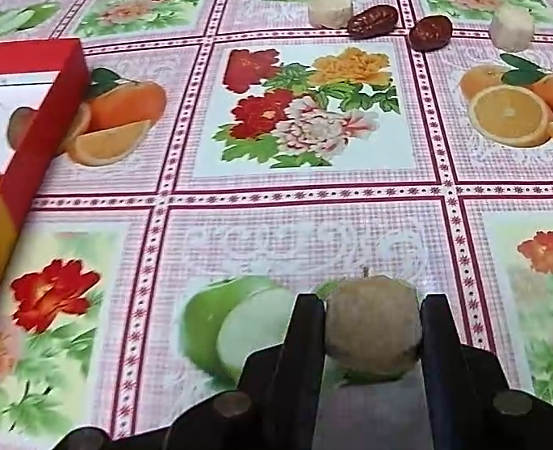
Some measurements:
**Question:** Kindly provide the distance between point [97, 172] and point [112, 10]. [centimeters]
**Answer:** 16.1

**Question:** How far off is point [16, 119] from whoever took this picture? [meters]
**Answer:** 0.221

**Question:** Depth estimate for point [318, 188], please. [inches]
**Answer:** 8.0

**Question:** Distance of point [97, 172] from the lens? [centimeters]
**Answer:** 22.4

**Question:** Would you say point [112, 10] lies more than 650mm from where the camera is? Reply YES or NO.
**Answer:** NO

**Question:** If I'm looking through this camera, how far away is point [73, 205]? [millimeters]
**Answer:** 213

